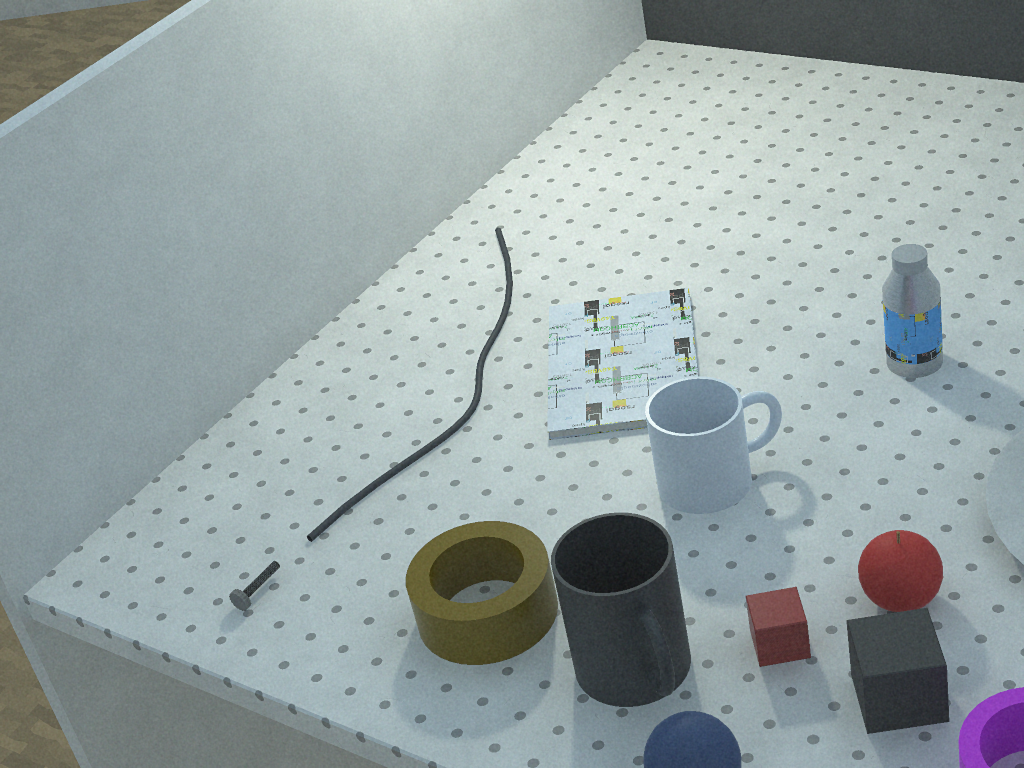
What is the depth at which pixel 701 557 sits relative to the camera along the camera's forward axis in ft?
4.54

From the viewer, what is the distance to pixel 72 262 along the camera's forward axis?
4.806 ft

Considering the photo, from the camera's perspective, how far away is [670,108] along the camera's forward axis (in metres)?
2.01

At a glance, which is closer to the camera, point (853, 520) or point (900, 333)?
point (853, 520)

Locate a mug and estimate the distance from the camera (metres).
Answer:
(708, 456), 1.390 metres

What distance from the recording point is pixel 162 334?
157.2 cm

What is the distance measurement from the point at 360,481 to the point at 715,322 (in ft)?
1.23

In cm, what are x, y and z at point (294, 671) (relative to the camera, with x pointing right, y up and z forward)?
(-17.2, -22.8, 136.0)

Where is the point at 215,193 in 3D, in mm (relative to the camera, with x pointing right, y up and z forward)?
(-275, 176, 1591)

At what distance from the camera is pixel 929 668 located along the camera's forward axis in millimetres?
1170

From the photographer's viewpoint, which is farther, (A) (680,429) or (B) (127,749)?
(B) (127,749)

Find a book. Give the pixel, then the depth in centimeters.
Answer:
(615, 360), 160.6 centimeters

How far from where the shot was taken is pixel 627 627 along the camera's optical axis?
4.001 ft

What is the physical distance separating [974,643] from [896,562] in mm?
81

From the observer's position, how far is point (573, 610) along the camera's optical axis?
1.23 metres

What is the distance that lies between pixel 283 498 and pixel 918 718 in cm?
61.2

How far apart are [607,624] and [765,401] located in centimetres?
29.7

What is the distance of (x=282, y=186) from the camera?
65.54 inches

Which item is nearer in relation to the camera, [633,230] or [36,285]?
[36,285]
